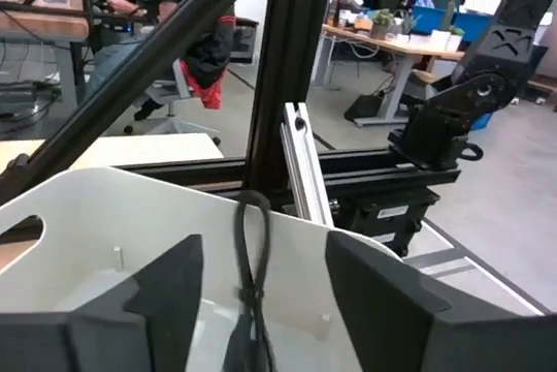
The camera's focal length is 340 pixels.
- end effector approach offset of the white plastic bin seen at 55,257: 7.3 centimeters
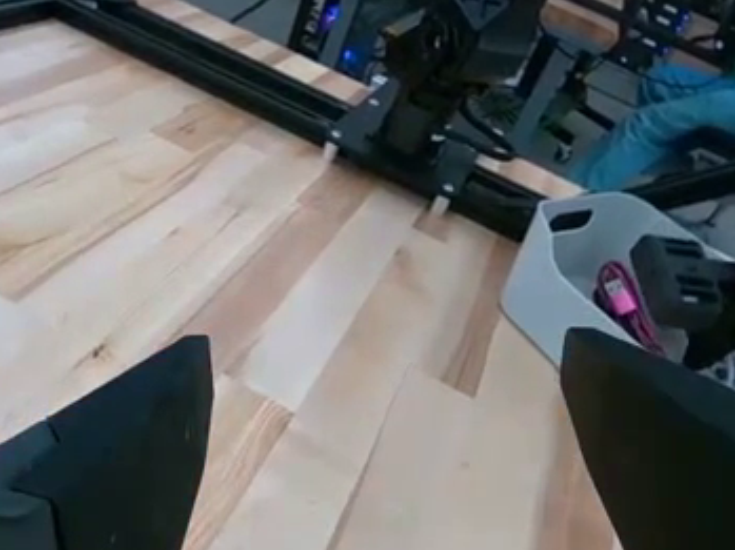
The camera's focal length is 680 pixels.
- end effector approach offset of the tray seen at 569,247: 39.0 centimeters
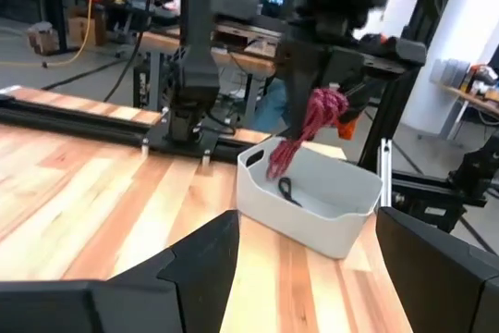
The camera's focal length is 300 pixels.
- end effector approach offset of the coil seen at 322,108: 14.2 centimeters
